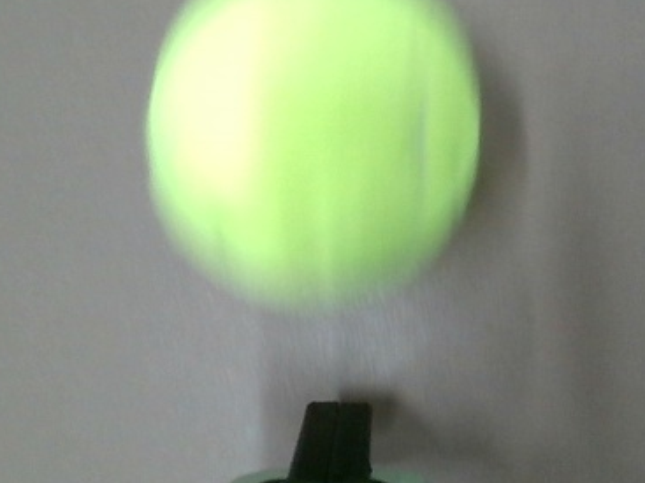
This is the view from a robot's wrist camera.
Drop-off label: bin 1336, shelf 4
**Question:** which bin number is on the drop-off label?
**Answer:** Bin 1336

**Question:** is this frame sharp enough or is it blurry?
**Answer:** It's blurry, with what looks like vertical motion blur.

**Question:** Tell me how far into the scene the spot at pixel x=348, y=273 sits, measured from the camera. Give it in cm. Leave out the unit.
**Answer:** 14.1

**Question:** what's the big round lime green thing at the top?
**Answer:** It looks like a ball, possibly a tennis ball.

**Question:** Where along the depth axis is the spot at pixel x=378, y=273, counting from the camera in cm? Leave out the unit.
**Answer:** 14.4

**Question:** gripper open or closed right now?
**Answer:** Looks closed

